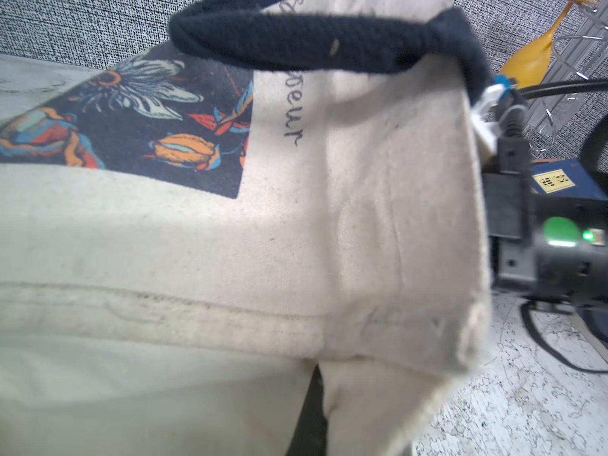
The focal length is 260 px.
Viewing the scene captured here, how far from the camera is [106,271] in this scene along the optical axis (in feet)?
0.275

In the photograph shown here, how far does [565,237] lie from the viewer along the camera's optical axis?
0.342 feet

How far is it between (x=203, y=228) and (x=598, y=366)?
417 mm

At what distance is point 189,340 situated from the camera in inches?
3.22

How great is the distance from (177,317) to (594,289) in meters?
0.177

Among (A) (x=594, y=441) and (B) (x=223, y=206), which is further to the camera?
(A) (x=594, y=441)

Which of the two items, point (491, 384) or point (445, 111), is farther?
point (491, 384)

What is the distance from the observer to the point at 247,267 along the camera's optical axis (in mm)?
92

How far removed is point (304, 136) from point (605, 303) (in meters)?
0.162

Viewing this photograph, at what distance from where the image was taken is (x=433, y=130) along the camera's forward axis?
6.4cm

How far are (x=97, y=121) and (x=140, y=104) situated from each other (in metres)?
0.018

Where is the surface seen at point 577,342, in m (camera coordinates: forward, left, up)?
(0.266, -0.313, -0.123)

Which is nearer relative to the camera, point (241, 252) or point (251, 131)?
point (241, 252)

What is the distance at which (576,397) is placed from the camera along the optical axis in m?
0.227

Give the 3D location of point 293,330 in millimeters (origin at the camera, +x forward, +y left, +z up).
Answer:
(83, 3, -32)

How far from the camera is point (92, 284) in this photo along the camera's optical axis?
8.2 centimetres

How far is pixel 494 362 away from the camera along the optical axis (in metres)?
0.235
